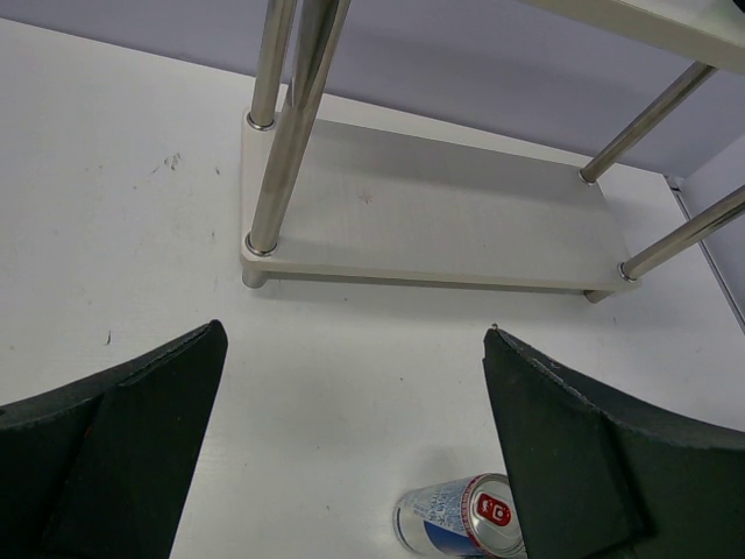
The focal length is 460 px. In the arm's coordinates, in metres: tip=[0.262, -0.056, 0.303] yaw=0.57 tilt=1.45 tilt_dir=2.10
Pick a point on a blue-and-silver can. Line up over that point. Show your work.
Blue-and-silver can: pixel (463, 517)
Where the gripper would land: (246, 475)
Error right in the picture: about 0.135 m
Error up in the picture: about -0.036 m
Picture right, in the arm's axes = (cos(yaw), sin(yaw)) = (cos(0.57), sin(0.57)) = (0.842, 0.540)
Picture up, in the arm's axes = (-sin(yaw), cos(yaw)) = (-0.540, 0.842)
Move = error right * picture right + error up * picture up = 0.135 * (0.842, 0.540) + (-0.036) * (-0.540, 0.842) = (0.133, 0.043) m
Target = tip + move = (0.262, -0.056) + (0.133, 0.043) = (0.395, -0.013) m
Distance to move = sqrt(0.133^2 + 0.043^2) = 0.140 m
Lined up before the move (within 0.02 m)? 0.140 >= 0.02, so no
